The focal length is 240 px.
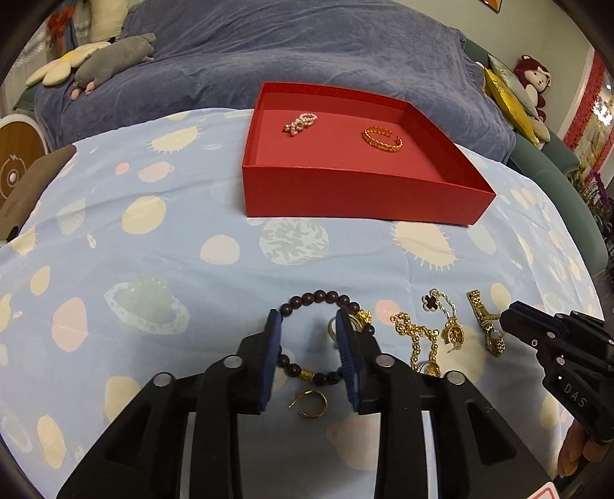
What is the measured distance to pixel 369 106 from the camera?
0.32 metres

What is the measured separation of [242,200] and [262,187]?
41 millimetres

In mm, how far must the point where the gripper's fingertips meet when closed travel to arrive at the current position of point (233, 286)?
54

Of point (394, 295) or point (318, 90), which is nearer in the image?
point (394, 295)

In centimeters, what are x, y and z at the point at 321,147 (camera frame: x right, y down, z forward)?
(1.6, -13.1, 25.9)

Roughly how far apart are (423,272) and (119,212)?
27.1cm

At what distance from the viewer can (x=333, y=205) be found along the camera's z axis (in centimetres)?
18.2

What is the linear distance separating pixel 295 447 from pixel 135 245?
7.02 inches

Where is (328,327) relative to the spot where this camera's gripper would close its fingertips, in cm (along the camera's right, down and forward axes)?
(1.2, 0.8, 1.1)

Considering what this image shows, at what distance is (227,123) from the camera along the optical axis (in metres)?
0.27

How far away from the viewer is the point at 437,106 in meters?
0.66

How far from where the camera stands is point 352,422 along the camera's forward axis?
109 mm

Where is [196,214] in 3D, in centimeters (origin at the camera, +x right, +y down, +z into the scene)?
(-9.1, -3.5, 17.6)

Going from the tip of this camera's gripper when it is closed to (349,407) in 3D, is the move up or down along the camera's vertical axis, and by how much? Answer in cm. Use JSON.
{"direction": "down", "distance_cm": 4.9}

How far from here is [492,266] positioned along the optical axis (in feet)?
0.64

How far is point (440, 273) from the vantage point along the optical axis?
178 millimetres

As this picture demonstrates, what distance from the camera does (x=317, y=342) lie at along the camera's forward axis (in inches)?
5.31

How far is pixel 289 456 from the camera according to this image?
0.306 ft

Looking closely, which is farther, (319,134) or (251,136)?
(319,134)

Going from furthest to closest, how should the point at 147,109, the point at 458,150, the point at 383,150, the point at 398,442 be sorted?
the point at 147,109
the point at 383,150
the point at 458,150
the point at 398,442

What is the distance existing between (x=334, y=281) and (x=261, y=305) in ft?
0.17

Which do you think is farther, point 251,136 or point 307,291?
point 251,136

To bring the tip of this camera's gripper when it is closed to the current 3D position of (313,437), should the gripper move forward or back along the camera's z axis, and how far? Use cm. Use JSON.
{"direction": "back", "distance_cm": 2.9}

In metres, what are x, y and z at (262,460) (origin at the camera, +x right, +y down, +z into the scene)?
(-0.024, 0.107, 0.090)

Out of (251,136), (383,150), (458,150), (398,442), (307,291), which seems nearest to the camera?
(398,442)

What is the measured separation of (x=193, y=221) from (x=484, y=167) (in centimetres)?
48.7

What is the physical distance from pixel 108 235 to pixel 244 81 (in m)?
0.66
